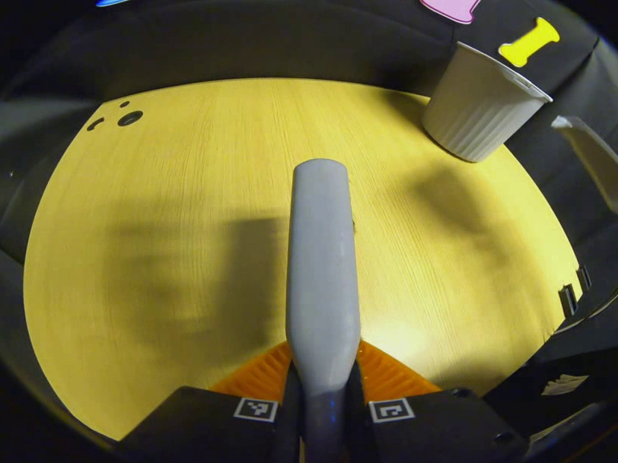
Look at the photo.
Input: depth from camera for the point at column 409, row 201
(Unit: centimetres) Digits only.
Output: 31.1
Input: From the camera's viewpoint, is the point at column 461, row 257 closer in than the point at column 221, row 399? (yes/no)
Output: No
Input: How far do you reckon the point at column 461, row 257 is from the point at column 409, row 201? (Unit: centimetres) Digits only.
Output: 11.5
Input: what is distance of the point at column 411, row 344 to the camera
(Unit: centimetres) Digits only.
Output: 21.8
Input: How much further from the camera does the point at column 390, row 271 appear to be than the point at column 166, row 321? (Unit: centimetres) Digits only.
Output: 5.9
